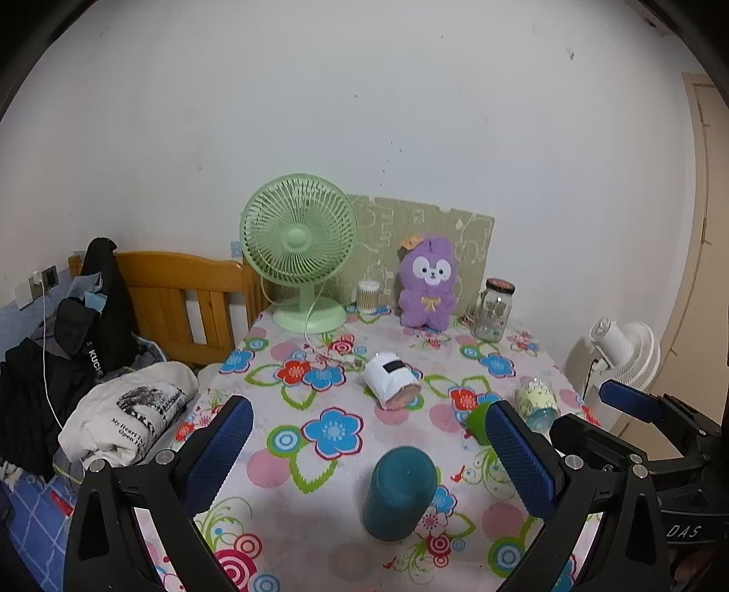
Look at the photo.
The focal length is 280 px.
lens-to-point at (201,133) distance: 21 inches
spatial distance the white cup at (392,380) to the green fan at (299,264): 10 inches
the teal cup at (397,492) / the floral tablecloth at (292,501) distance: 6 inches
